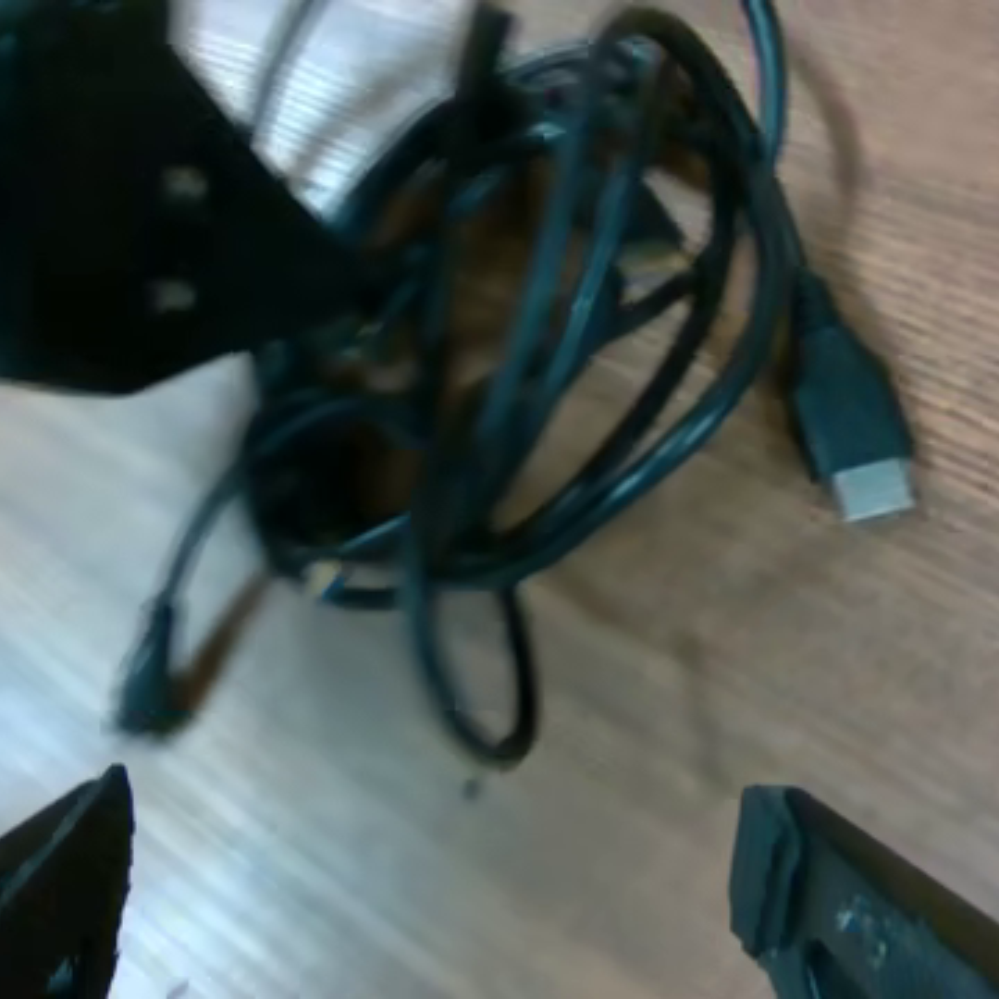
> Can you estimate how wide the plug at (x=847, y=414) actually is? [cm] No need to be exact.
about 2 centimetres
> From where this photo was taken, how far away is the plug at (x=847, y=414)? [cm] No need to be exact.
about 18 centimetres
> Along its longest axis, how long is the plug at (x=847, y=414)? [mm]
about 53 millimetres
